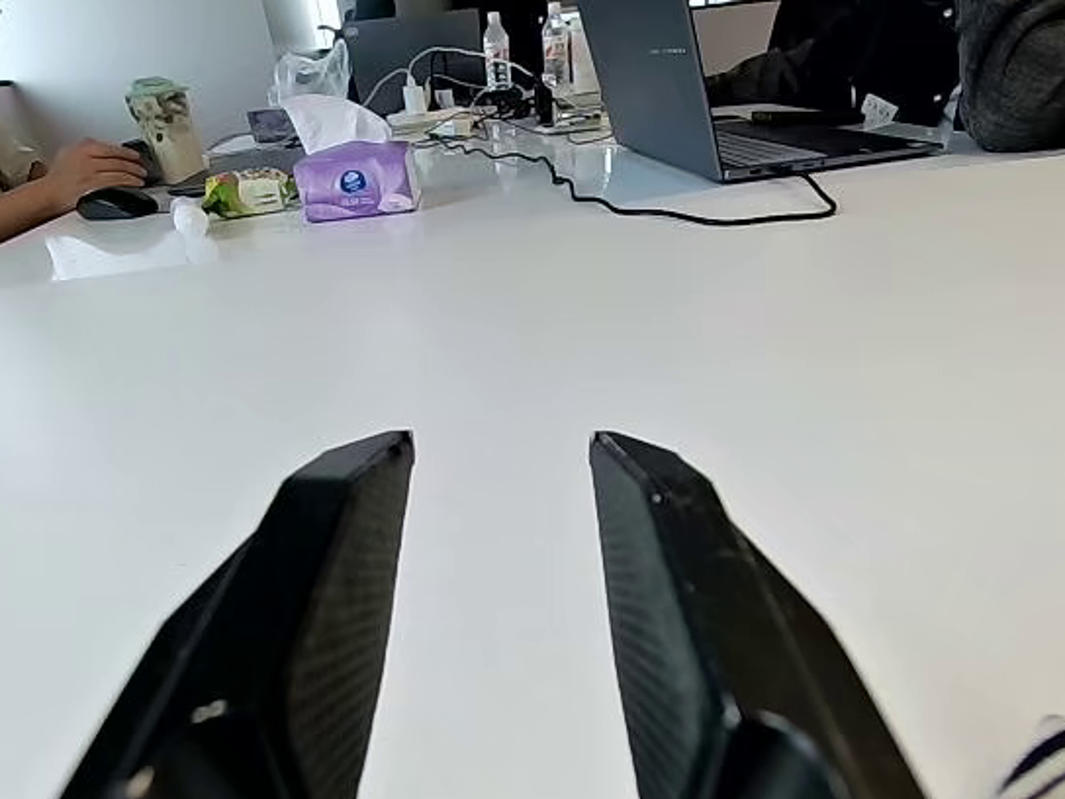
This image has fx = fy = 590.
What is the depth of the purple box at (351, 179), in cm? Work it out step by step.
Physical size: about 12.1 cm
Edge pixels: (298, 186), (414, 172)
Size in pixels = sqrt((414 - 298)^2 + (186 - 172)^2) = 117 px
Depth = focal length * physical size / size in pixels = 590 * 12.1 / 117 = 61.0 cm
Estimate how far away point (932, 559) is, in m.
0.181
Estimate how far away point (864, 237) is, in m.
0.426
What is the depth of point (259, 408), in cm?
30.5
